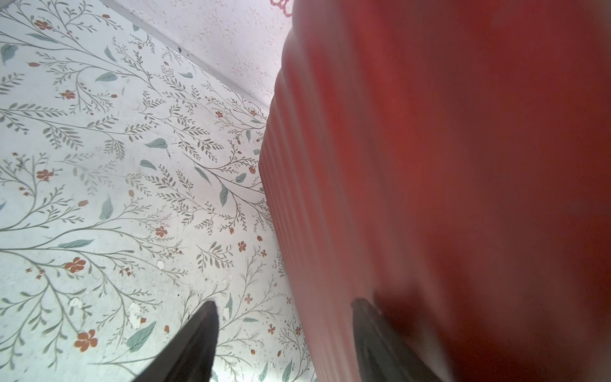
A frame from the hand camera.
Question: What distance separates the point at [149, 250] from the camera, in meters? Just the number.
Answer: 0.285

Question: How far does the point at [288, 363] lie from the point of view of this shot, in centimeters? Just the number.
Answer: 34.5

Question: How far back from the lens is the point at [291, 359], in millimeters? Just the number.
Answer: 349

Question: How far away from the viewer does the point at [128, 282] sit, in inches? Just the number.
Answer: 10.3

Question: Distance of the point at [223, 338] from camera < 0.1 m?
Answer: No

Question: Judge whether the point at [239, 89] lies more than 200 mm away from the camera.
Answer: Yes

